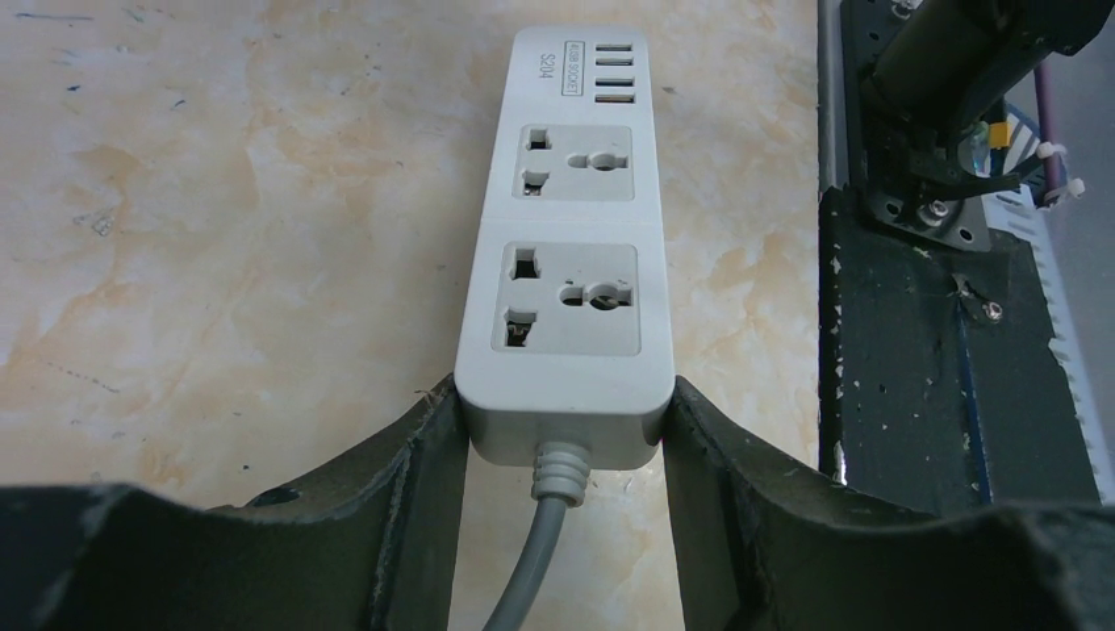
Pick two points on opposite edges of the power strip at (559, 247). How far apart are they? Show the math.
Actual span ≈ 4.7 cm
Edges: (476, 247), (663, 247)
Span in the image = 663 - 476 = 187 px
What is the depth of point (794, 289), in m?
0.249
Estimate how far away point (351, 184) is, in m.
0.218
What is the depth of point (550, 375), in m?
0.123
